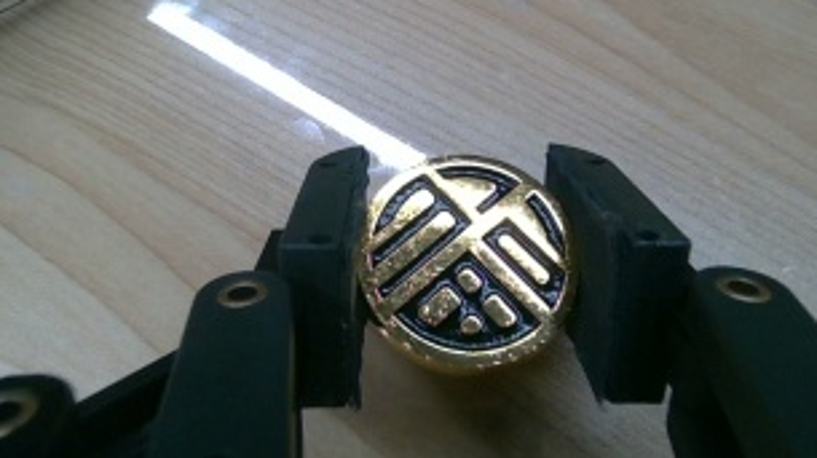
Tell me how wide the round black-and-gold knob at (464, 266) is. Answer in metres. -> 0.029 metres.
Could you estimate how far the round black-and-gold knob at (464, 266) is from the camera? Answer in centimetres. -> 7.8 centimetres.
